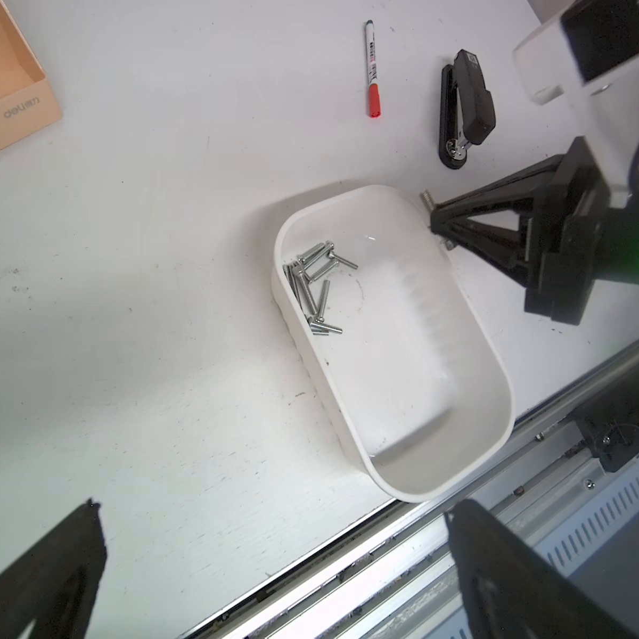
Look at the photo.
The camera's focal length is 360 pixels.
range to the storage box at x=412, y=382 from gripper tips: 12 in
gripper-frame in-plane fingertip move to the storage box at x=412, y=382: right 5 in, down 5 in
